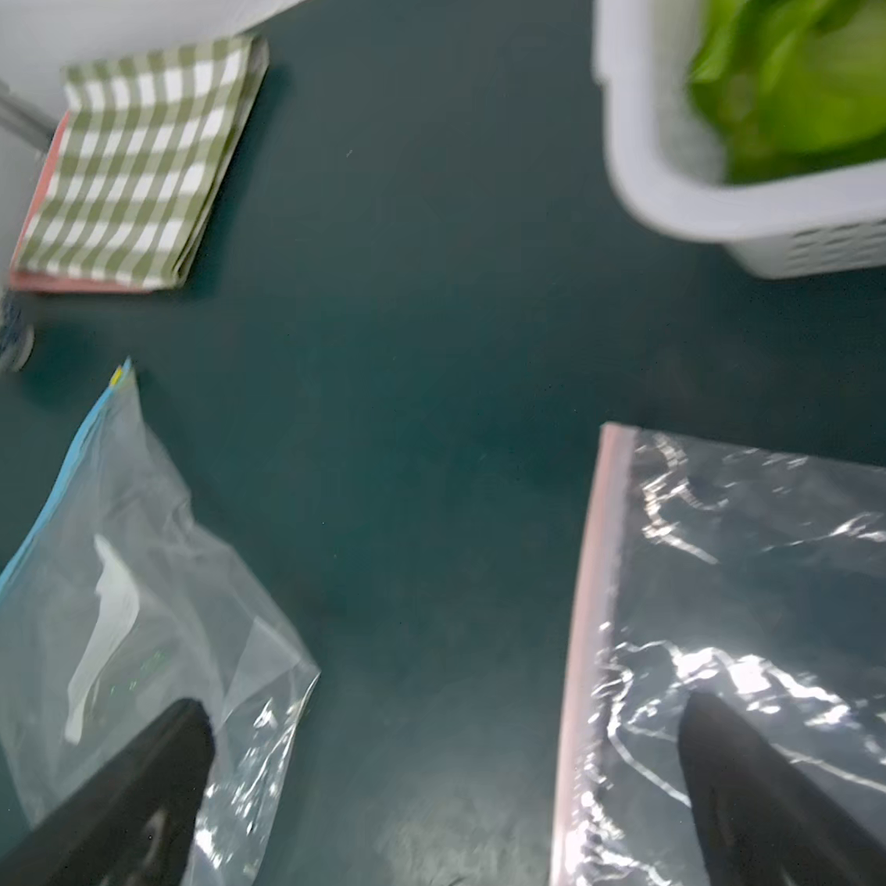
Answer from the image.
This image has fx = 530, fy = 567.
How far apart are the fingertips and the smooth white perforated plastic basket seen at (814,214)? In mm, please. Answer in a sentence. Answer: The gap between the jaw tips and the smooth white perforated plastic basket seen at (814,214) is about 151 millimeters.
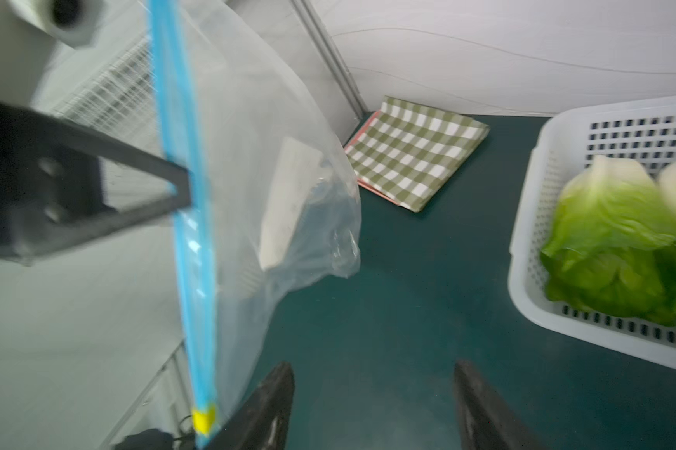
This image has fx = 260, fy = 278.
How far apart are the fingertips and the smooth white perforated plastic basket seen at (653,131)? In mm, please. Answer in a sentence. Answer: The gap between the jaw tips and the smooth white perforated plastic basket seen at (653,131) is about 450 millimeters.
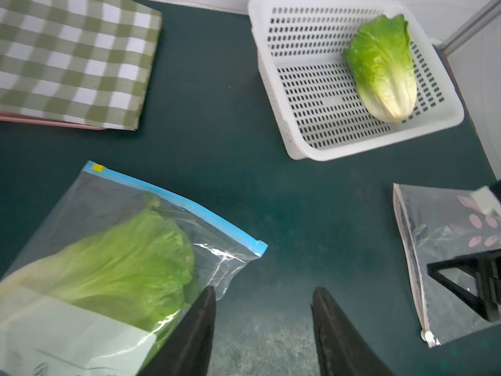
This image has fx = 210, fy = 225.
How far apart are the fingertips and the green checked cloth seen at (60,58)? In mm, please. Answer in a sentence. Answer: The gap between the jaw tips and the green checked cloth seen at (60,58) is about 431 millimeters.
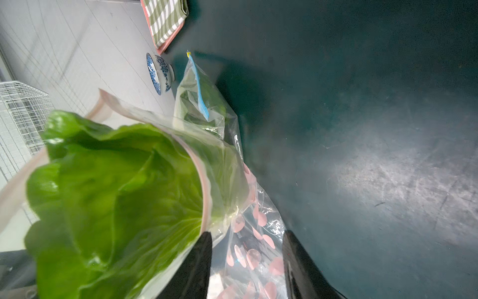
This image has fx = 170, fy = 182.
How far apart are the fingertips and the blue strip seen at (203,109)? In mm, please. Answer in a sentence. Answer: The gap between the jaw tips and the blue strip seen at (203,109) is about 180 millimeters.
